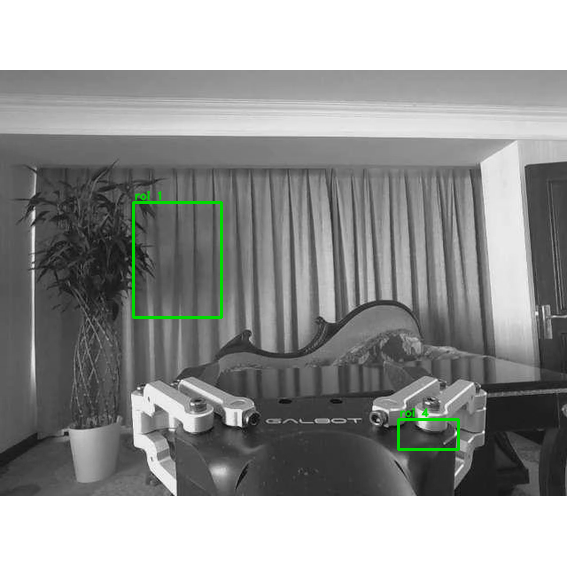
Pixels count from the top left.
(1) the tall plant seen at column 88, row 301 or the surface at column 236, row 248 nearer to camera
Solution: the tall plant seen at column 88, row 301
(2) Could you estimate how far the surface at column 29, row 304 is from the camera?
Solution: 290cm
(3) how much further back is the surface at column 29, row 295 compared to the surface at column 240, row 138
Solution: 38cm
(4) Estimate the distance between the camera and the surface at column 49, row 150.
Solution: 256cm
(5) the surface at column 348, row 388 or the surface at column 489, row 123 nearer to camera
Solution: the surface at column 348, row 388
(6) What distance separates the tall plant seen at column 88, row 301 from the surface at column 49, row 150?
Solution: 120cm
